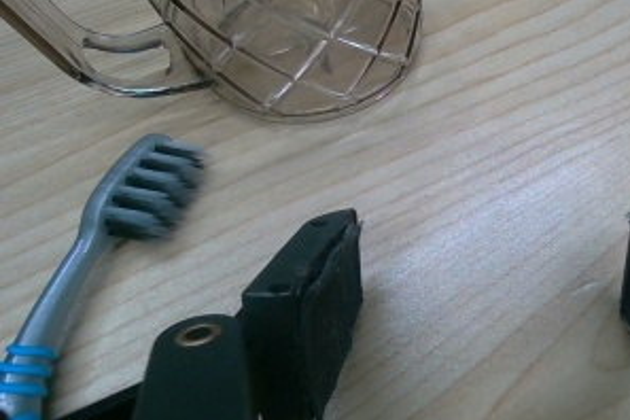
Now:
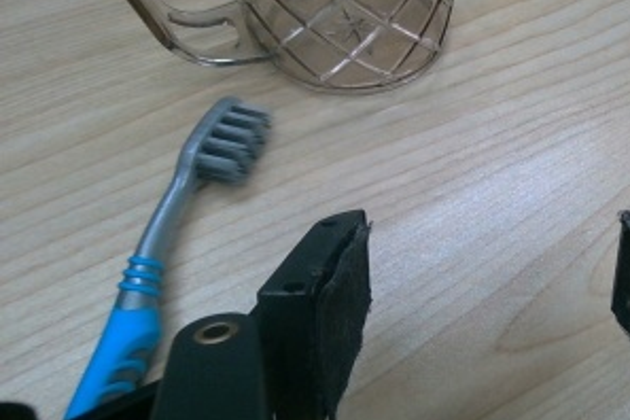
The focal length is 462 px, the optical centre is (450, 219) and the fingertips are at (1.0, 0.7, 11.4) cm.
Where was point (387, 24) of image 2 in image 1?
[333, 39]
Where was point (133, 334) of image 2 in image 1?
out of view
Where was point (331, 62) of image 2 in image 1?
[275, 86]
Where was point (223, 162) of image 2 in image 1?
[139, 215]
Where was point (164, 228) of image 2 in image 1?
[58, 303]
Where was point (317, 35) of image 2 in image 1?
[249, 56]
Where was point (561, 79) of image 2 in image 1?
[555, 90]
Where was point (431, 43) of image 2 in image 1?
[395, 57]
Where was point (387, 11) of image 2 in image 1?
[332, 24]
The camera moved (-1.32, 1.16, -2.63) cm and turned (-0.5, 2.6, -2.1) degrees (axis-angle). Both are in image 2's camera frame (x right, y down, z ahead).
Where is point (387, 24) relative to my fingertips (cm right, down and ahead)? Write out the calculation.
In image 1: (333, 39)
Lens distortion: small
Corrected for the turn = (333, 39) rotated by (0.5, -2.6, 2.1) degrees = (317, 27)
Shift in x = 317 - 387 = -70 px
Pixels from centre = 317 - 450 = -133 px
Depth = (focal length * move right - pixels from centre * move ahead) / shift = (462 * (-1.32) - (-133) * (-2.63)) / (-70) = (-609.84 - 349.79) / (-70) = -959.63 / (-70) = 13.7 cm
Right of the camera = (x - centre x) * depth / focal length = (387 - 450) * 13.7 / 462 = -1.9 cm
Down from the camera = (y - centre y) * depth / focal length = (24 - 219) * 13.7 / 462 = -5.8 cm
Offset = (right, down, depth) - fingertips = (-1.9, -5.8, 13.7) - (1.0, 0.7, 11.4) = (-2.9, -6.5, 2.3) cm
Would the fingertips close on that exact spot? no
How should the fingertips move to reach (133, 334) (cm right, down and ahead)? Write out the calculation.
In image 1: out of view, so can't triangulate
Estimated depth: about 10.3 cm
Right of the camera = (x - centre x) * depth / focal length = (133 - 450) * 10.3 / 462 = -7.1 cm
Down from the camera = (y - centre y) * depth / focal length = (334 - 219) * 10.3 / 462 = 2.6 cm
Offset = (right, down, depth) - fingertips = (-7.1, 2.6, 10.3) - (1.0, 0.7, 11.4) = (-8.1, 1.9, -1.1) cm
Would the fingertips close on that exact spot? no
